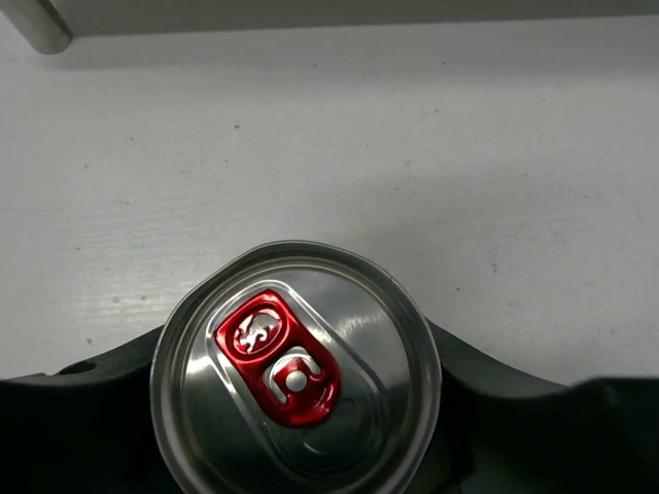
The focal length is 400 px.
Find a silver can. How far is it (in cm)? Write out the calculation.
Position in the image: (296, 375)
Opposite edges: (152, 367), (440, 367)
Size in the image = 440 - 152 = 288 px
Real size ≈ 5.6 cm
Distance from the camera = focal length × real size / size in the image = 400 × 5.6 / 288 = 7.8 cm
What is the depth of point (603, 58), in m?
0.270
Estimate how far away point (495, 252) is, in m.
0.231
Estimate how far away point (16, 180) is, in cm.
22.2
